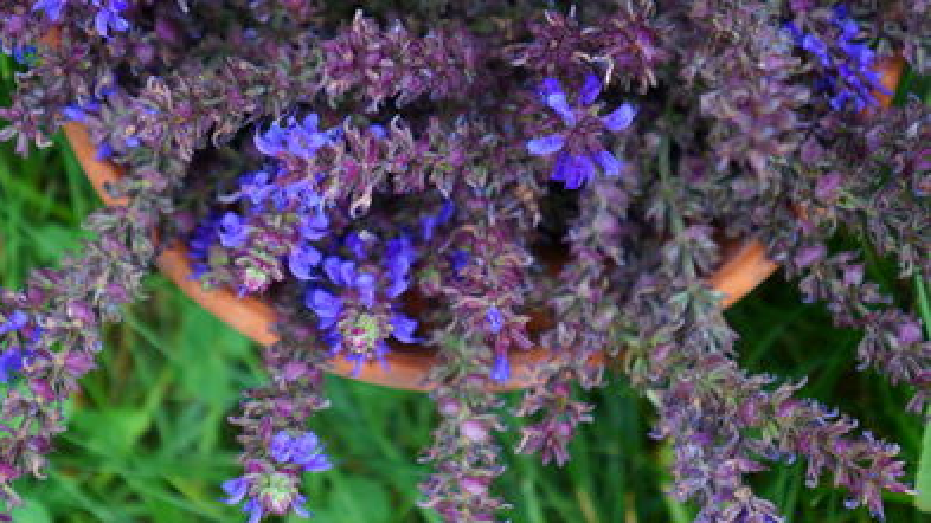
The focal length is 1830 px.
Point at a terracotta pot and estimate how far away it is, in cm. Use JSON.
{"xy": [406, 363], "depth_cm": 52.8}
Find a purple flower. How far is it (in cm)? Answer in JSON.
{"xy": [581, 133], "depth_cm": 44.6}
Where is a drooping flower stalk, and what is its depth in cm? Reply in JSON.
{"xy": [39, 372], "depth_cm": 47.7}
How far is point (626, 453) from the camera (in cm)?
62.6
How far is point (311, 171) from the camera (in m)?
0.45
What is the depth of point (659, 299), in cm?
51.0
